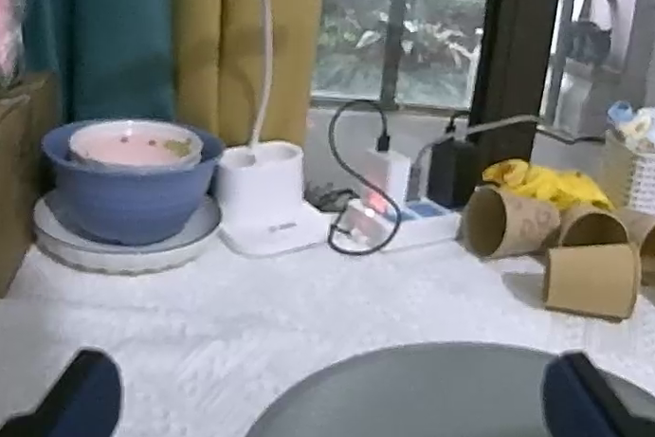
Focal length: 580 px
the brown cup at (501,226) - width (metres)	0.06
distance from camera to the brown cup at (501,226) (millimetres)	570
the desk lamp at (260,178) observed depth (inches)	22
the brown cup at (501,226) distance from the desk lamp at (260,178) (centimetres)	25
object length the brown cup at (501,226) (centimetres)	9
